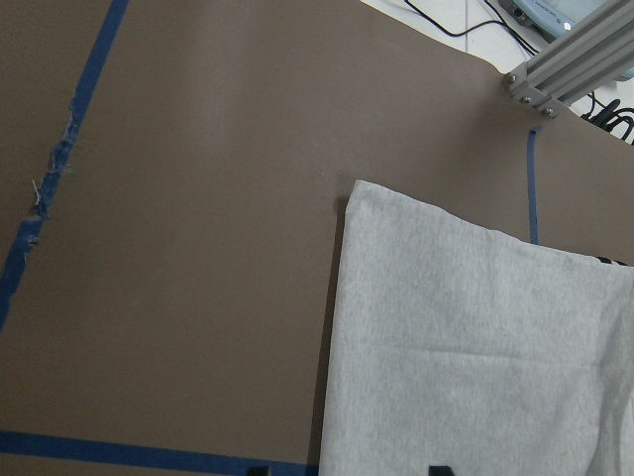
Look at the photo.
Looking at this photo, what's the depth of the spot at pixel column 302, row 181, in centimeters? The depth is 34.7 centimeters.
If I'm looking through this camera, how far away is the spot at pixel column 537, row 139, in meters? 0.483 meters from the camera.
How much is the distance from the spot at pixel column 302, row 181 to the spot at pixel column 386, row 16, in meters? Around 0.209 meters, point to point.
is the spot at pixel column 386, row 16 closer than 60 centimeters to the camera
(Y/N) Y
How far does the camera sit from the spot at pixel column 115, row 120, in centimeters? Its depth is about 29.9 centimeters.
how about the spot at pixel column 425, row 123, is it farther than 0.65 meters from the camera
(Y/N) N
